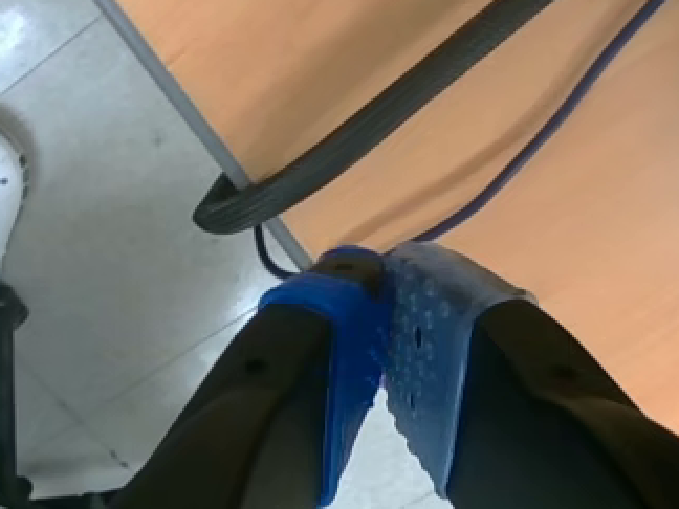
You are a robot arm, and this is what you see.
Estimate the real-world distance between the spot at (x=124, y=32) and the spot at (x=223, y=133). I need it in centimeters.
Close to 5.9 centimeters.

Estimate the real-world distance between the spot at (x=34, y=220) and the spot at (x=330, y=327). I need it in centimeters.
Close to 117.4 centimeters.

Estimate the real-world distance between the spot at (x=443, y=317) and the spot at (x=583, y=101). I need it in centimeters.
Close to 27.8 centimeters.

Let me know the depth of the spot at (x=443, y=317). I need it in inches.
Approximately 4.4 inches.

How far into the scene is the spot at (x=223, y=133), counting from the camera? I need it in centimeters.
That's 36.3 centimeters.

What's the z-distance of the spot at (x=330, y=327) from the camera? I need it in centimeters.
The spot at (x=330, y=327) sits about 10.3 centimeters away.

